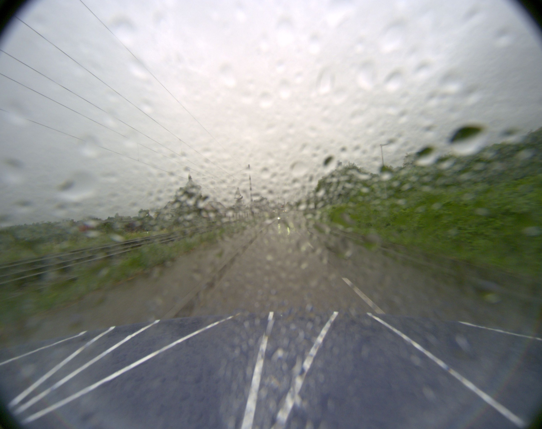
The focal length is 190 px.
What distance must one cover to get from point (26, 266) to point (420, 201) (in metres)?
18.2

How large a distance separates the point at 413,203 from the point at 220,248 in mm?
10178

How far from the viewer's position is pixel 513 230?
4567 mm

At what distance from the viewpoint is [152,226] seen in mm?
44125

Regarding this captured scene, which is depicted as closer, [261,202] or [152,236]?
[152,236]

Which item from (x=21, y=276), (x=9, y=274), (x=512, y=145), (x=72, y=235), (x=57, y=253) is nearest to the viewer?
(x=21, y=276)

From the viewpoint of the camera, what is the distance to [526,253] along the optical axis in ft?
13.6

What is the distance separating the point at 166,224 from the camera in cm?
4131

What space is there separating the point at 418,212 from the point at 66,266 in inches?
617

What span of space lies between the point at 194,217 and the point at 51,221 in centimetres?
2013

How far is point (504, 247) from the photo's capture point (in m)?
4.52

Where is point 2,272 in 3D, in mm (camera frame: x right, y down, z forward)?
(-10079, 2065, 7118)

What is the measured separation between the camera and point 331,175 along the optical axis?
5578cm

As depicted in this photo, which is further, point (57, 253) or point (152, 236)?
point (152, 236)

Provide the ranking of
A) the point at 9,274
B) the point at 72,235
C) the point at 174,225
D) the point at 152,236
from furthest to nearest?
the point at 174,225 → the point at 72,235 → the point at 152,236 → the point at 9,274

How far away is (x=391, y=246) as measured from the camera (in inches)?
312

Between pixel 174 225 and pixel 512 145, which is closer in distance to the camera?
pixel 512 145

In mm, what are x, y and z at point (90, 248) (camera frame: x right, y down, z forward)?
(-11699, 2052, 12268)

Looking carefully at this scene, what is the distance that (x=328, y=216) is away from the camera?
2156 centimetres

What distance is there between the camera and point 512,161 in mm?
9314

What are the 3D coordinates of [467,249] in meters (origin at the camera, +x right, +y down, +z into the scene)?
(5.39, 0.90, 5.25)

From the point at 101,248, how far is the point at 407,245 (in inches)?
665

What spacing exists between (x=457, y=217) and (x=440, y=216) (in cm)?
63
